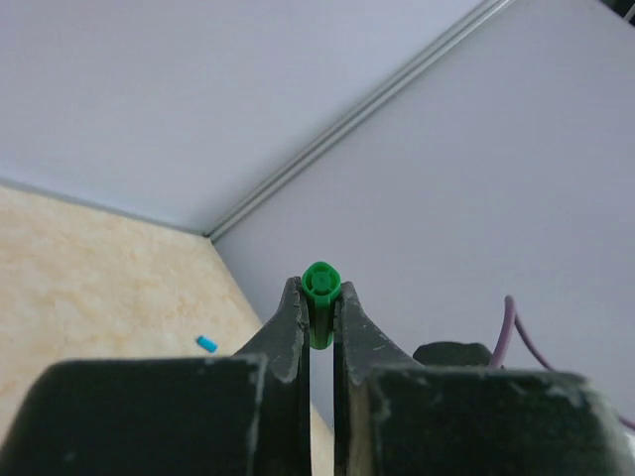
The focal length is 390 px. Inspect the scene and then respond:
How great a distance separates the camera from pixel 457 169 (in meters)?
0.79

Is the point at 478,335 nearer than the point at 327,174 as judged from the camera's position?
Yes

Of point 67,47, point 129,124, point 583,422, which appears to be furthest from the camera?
point 129,124

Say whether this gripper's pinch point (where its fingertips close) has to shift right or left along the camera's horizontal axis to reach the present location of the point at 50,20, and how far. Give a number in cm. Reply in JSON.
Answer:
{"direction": "left", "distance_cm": 25.7}

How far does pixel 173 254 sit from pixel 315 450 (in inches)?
15.94

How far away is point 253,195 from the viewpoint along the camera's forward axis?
874mm

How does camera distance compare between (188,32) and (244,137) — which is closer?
(188,32)

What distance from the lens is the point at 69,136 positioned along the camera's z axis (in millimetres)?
476

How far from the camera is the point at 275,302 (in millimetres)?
844

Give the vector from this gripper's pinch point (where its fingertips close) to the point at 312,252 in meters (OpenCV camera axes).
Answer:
(-0.024, 0.010, 0.692)

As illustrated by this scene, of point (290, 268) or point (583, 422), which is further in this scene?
point (290, 268)

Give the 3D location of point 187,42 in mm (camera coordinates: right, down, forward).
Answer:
(-164, -238, 465)

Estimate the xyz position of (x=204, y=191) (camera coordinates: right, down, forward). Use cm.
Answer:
(-23.1, -9.2, 75.9)

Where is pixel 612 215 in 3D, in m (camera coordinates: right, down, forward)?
(0.531, -0.042, 0.702)

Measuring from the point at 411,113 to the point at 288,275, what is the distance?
1.431 feet

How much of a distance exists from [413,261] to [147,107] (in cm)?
54.5

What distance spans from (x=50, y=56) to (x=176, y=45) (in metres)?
0.13

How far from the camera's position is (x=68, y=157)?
0.50 metres

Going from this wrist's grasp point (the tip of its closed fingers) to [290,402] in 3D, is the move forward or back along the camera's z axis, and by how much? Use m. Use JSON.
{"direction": "back", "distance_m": 0.100}

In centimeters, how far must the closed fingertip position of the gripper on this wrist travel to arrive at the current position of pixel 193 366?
11.6

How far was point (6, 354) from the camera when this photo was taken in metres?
0.32

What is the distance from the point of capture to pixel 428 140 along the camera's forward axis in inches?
31.83

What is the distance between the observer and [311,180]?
2.832 feet

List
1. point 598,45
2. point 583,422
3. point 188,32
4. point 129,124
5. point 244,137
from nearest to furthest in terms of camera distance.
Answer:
point 583,422 < point 188,32 < point 129,124 < point 244,137 < point 598,45

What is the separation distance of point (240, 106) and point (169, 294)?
0.31 metres

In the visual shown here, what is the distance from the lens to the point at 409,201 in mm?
802

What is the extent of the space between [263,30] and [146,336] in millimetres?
426
